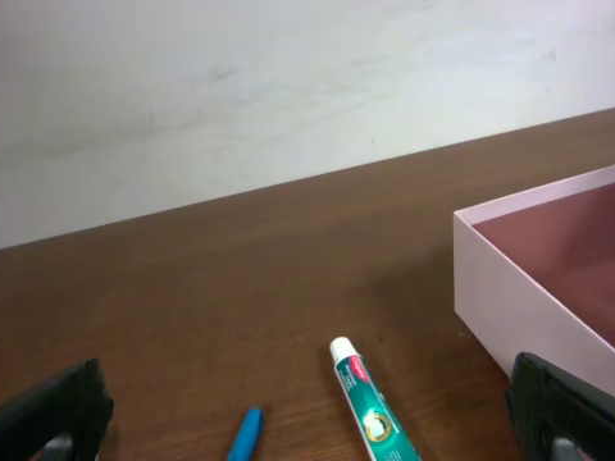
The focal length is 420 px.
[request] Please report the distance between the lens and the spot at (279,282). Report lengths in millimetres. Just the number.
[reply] 413
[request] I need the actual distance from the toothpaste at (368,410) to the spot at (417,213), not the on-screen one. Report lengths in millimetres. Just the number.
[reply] 272
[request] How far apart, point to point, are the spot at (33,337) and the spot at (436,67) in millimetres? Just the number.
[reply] 573
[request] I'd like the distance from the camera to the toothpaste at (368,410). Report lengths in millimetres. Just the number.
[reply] 251
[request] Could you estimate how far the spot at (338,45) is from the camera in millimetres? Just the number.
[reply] 530
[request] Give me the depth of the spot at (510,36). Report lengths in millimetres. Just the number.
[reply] 551
